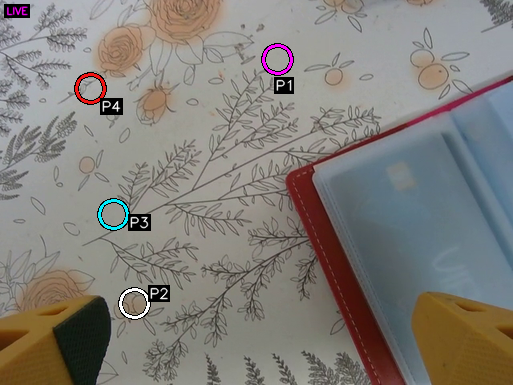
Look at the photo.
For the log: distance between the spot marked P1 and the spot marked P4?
10.3 centimeters
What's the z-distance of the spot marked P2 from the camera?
15.2 centimeters
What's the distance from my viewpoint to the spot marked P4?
17.1 centimeters
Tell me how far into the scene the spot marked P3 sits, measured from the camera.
16.0 centimeters
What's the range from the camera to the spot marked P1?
15.4 centimeters
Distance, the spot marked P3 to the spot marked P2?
4.5 centimeters
